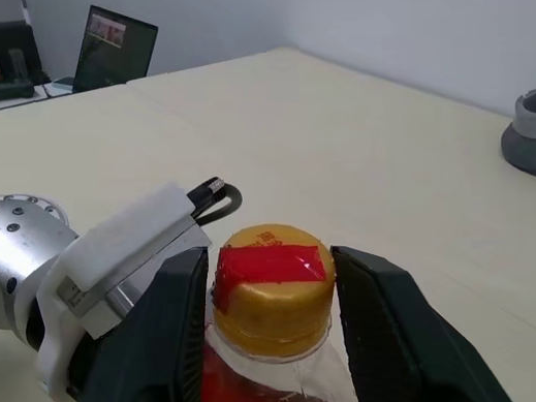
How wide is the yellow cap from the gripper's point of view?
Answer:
About 2.5 cm.
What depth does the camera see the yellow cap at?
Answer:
About 8.1 cm.
